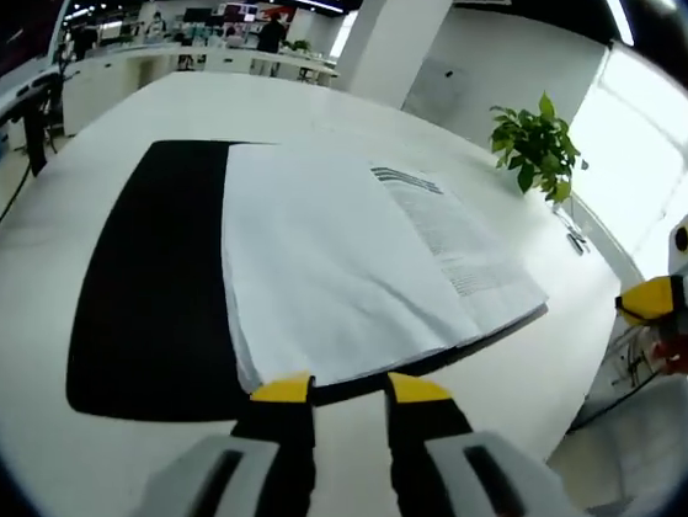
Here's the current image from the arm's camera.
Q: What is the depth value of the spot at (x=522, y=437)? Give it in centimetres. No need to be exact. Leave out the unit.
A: 14
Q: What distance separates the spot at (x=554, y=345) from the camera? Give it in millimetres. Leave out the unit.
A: 231
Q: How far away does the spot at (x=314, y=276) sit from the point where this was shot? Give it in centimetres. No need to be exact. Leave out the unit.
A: 18
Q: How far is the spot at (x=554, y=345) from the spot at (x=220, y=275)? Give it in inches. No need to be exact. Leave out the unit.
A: 14
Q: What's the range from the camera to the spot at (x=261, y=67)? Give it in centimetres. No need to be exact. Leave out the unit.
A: 338
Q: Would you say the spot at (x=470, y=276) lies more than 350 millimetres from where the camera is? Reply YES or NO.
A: NO
